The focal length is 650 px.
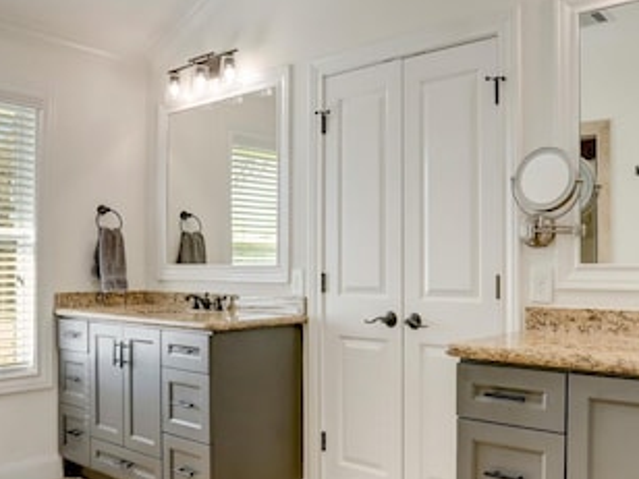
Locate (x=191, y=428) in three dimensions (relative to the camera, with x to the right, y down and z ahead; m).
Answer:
(-0.56, 0.85, 2.90)

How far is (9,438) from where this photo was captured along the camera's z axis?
3.63 m

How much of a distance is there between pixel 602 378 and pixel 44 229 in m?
3.19

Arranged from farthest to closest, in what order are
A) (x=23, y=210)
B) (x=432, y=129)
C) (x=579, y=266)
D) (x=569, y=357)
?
(x=23, y=210) > (x=432, y=129) > (x=579, y=266) > (x=569, y=357)

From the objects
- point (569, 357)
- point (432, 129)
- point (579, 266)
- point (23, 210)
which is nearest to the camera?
point (569, 357)

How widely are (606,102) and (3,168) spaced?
3085 mm

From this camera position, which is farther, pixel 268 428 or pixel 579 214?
pixel 268 428

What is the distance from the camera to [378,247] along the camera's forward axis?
295 centimetres

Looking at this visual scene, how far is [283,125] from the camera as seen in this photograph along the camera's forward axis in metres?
3.38

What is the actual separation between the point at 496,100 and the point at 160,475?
7.41 ft

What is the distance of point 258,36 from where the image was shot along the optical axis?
3588 millimetres

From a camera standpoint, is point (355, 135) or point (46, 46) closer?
point (355, 135)

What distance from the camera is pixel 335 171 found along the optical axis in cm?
315

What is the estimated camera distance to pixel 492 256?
2553 mm

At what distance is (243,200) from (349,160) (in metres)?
0.76

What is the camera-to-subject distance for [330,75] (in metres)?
3.20

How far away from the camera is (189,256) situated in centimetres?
394

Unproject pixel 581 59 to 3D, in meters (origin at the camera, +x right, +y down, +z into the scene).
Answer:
(0.98, -0.67, 2.37)

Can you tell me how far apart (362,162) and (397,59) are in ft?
1.59

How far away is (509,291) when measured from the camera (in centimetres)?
247

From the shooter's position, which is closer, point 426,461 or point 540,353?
point 540,353

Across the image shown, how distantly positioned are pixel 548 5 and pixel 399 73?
0.71m

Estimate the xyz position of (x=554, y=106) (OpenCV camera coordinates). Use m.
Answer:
(0.90, -0.50, 2.40)
